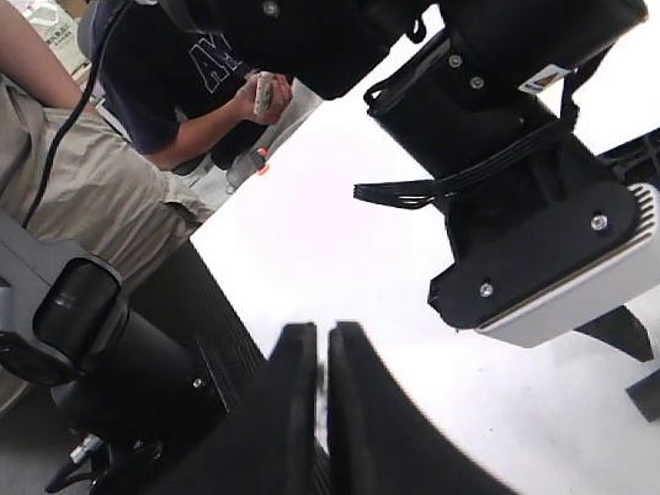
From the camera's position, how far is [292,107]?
110.8cm

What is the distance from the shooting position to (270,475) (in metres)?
0.07

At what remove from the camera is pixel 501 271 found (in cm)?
21.5

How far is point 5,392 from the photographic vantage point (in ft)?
2.57

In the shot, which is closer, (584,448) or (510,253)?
(510,253)

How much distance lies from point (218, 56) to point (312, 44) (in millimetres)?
997

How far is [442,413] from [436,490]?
1.050 ft

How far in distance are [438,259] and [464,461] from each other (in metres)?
0.39

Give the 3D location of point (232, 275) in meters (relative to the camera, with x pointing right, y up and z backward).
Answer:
(-0.103, -0.029, -0.638)

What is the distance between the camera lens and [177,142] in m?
1.17

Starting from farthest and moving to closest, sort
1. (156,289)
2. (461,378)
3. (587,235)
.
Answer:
(156,289) > (461,378) > (587,235)

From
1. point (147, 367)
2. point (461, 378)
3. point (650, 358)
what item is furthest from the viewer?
point (147, 367)

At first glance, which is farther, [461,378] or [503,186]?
[461,378]

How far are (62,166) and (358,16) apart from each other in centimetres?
64.9

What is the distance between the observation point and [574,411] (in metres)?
0.33

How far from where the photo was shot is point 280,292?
0.56 metres

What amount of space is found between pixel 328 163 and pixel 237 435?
0.59 m

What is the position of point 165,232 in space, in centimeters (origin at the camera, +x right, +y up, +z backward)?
(-23.1, 2.2, -84.6)

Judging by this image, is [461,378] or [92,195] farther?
[92,195]

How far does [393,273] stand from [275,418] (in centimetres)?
40.1

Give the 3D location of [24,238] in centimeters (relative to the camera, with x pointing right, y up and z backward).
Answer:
(-22.8, 0.7, -45.0)

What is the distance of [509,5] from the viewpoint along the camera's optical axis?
0.19 metres

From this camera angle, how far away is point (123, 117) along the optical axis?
1141 millimetres
